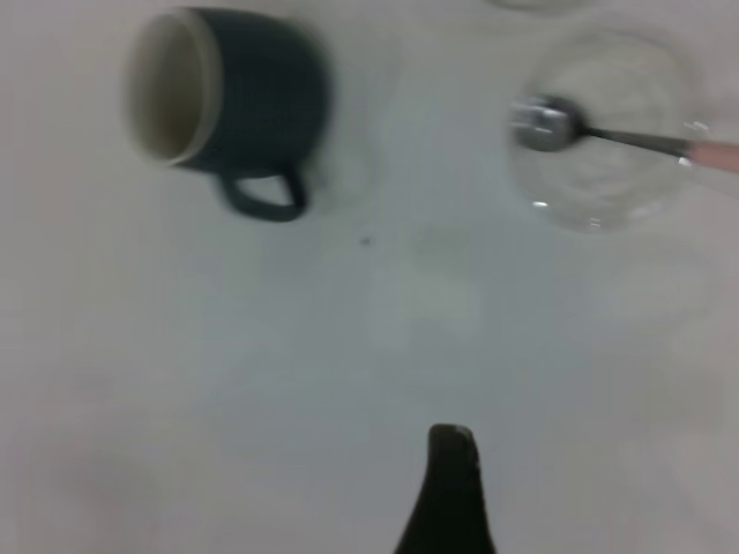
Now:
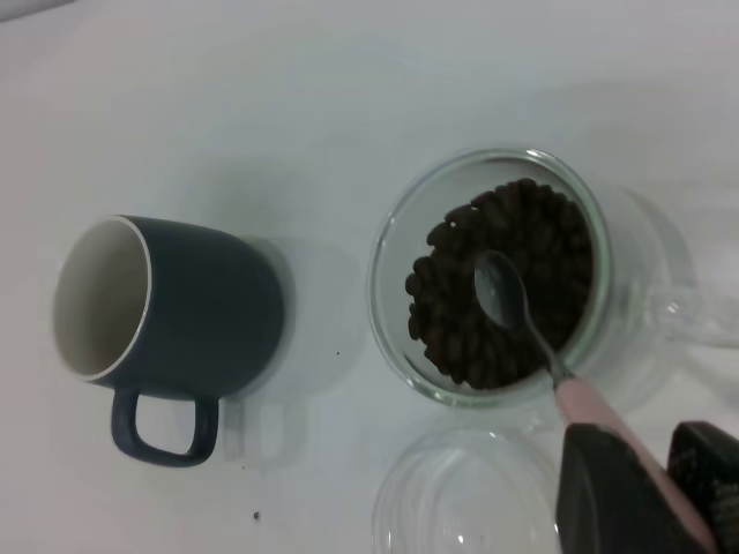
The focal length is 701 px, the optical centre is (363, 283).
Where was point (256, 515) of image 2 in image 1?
[364, 240]
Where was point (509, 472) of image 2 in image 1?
[563, 61]
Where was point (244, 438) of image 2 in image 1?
[328, 189]
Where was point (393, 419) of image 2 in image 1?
[447, 88]
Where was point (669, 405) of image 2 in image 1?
out of view
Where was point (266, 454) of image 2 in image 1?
[352, 189]
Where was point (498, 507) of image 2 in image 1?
[564, 94]
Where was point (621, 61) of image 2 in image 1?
out of view
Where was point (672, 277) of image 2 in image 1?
out of view
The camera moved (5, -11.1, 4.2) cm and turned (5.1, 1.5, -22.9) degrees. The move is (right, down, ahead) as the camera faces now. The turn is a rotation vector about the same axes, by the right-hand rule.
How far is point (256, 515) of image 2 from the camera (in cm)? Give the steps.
Same point in image 1: (364, 240)
Lens distortion: small
Corrected for the turn = (364, 240) rotated by (-5.1, -1.5, 22.9) degrees = (350, 301)
Disparity in y = 301 - 515 = -214 px
Pixels from centre = 301 - 283 = 18 px
Depth = (focal length * move down - pixels from centre * move ahead) / disparity = (701 * (-11.1) - 18 * 4.2) / (-214) = (-7781.1 - 75.6) / (-214) = -7856.7 / (-214) = 36.7 cm
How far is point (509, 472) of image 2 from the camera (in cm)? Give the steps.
Same point in image 1: (563, 61)
Lens distortion: small
Corrected for the turn = (563, 61) rotated by (-5.1, -1.5, 22.9) degrees = (597, 216)
Disparity in y = 216 - 472 = -256 px
Pixels from centre = 216 - 283 = -67 px
Depth = (focal length * move down - pixels from centre * move ahead) / disparity = (701 * (-11.1) - (-67) * 4.2) / (-256) = (-7781.1 - (-281.4)) / (-256) = -7499.7 / (-256) = 29.3 cm
